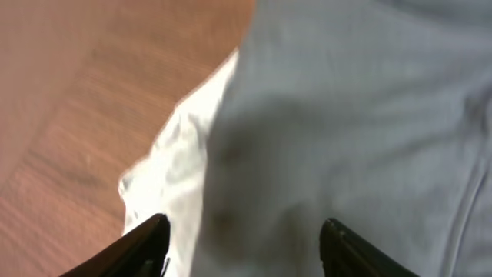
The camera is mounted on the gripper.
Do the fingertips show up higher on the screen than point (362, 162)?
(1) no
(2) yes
1
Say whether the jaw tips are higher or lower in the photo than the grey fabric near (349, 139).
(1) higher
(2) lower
2
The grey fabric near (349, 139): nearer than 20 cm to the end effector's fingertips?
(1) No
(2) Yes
2
